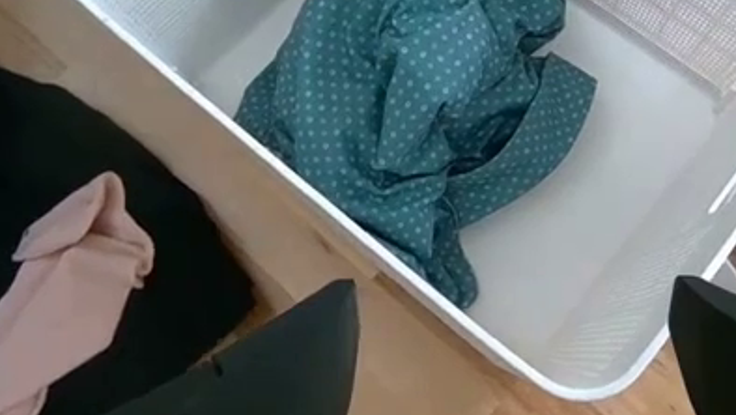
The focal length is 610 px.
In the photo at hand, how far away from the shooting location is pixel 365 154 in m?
0.366

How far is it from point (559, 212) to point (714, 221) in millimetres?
195

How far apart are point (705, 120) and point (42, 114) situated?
478 mm

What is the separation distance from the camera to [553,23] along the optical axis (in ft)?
1.271

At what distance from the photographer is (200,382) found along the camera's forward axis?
2.79 inches

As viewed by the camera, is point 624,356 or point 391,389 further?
point 391,389

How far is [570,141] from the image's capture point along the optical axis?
0.396 m

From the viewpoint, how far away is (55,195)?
447 millimetres

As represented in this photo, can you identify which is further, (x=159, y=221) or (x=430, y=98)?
(x=159, y=221)

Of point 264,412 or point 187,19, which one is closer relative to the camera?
point 264,412

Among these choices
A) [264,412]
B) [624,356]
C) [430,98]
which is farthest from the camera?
[430,98]

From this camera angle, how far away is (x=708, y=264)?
188 mm

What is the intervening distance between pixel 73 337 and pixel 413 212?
211 mm

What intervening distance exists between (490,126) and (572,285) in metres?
0.122

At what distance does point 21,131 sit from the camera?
0.457m

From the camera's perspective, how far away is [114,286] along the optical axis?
1.268 ft

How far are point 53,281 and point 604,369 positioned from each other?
319mm

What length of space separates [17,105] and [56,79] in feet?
0.220

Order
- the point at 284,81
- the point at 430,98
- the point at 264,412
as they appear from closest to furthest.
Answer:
the point at 264,412 → the point at 430,98 → the point at 284,81

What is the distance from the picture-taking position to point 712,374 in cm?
8.4

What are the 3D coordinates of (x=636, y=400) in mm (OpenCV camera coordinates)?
(175, 127, 376)

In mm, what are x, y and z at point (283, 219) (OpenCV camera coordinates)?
(-59, 9, 453)

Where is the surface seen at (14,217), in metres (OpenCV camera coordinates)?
(-0.235, 0.007, 0.451)
